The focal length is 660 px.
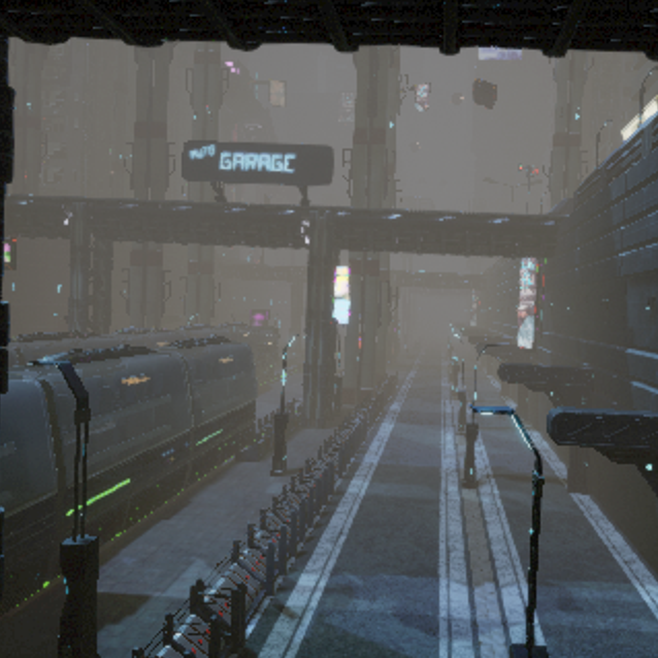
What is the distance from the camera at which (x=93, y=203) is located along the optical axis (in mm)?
39615

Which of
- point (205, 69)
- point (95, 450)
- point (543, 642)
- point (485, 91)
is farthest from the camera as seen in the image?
point (205, 69)

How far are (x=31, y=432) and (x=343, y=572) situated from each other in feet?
27.1

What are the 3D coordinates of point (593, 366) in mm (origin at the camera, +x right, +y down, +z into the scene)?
(10489, 1481, 25001)

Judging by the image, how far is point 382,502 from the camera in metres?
23.3

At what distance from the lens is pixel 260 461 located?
29223 millimetres

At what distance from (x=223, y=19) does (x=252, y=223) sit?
29.8 metres

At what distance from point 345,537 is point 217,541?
145 inches

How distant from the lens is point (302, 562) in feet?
58.4

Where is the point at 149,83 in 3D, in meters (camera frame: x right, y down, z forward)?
(-12.27, -17.19, 48.28)

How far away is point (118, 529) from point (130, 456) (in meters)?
2.10

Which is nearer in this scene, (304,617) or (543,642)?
(543,642)

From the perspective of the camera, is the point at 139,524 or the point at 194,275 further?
the point at 194,275

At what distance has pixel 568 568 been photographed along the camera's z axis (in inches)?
684

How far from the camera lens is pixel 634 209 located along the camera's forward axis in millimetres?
20124

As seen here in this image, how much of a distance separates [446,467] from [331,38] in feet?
77.0

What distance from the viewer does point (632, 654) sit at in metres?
12.9

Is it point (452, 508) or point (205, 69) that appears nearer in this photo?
point (452, 508)

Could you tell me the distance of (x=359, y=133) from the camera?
1795 inches

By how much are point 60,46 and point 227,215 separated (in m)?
58.0

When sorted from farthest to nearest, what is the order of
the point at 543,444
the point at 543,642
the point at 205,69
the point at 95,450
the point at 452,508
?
1. the point at 205,69
2. the point at 543,444
3. the point at 452,508
4. the point at 95,450
5. the point at 543,642

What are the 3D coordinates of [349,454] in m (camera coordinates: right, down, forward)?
(1.03, 5.48, 28.66)

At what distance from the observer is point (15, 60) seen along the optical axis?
61471 millimetres
